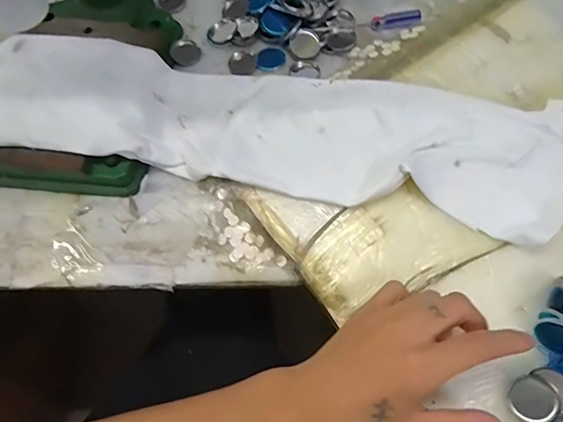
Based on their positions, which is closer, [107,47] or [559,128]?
[559,128]

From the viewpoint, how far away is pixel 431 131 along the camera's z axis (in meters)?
0.368

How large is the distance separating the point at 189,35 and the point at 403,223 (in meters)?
0.307

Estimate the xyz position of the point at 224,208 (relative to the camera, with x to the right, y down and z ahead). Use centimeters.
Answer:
(-5.0, -0.2, 37.7)

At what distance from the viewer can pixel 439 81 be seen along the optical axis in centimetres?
39.6

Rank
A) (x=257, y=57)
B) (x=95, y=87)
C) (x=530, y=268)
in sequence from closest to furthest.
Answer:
(x=530, y=268), (x=95, y=87), (x=257, y=57)

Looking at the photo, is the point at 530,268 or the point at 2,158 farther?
the point at 2,158

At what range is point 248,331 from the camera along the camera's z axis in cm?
63.3

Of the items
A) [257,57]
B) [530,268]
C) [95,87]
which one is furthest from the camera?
[257,57]

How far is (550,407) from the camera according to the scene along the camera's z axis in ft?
0.966

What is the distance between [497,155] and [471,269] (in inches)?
4.06

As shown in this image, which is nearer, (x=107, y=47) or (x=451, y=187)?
(x=451, y=187)

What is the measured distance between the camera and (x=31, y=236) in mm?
398

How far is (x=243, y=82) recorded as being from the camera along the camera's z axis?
0.436 meters

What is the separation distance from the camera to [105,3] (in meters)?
0.452

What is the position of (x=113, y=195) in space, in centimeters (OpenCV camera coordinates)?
(-15.6, -1.4, 40.4)

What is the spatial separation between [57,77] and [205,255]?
0.693 ft

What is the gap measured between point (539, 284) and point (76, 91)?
1.399 feet

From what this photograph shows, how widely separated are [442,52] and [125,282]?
36.9 cm

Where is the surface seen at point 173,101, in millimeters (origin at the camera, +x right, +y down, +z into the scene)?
(-106, -107, 420)

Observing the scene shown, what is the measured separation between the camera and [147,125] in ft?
1.299

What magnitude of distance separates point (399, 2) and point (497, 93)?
163 millimetres

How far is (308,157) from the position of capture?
381mm
